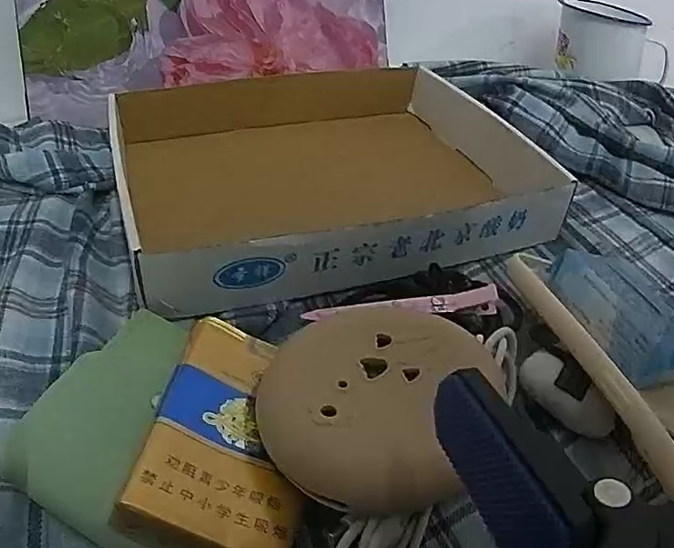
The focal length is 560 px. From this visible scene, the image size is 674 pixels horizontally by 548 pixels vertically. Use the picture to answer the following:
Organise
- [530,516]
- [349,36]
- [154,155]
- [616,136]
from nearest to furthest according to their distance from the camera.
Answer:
[530,516] < [154,155] < [616,136] < [349,36]

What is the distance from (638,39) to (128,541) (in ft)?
1.872

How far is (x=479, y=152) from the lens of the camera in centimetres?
36.9

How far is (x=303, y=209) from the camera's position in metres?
0.318

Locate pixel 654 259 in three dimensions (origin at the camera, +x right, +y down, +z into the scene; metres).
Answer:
(0.198, -0.003, 0.306)

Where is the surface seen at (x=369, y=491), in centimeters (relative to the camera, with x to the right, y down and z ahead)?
(1.1, 6.0, 14.8)

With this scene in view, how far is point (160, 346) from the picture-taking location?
0.652 ft

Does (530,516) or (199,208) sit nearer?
(530,516)

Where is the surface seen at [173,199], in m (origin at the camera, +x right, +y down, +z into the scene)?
(-0.094, -0.043, 0.314)

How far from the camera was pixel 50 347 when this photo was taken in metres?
0.221

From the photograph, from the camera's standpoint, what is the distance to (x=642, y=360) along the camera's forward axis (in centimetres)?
19.6

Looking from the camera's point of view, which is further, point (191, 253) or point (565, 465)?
point (191, 253)

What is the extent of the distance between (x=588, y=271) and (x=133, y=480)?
19.7cm

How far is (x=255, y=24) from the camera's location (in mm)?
397

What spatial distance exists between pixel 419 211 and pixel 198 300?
0.150m

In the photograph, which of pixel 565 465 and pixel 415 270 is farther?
pixel 415 270

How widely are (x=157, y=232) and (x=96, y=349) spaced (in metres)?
0.096

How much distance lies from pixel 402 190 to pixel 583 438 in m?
0.193

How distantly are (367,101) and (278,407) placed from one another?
0.985 ft

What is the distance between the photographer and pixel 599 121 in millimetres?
397

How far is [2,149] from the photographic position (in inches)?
11.84

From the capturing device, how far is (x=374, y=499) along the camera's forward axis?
0.485 ft

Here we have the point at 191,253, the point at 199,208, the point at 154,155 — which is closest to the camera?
the point at 191,253
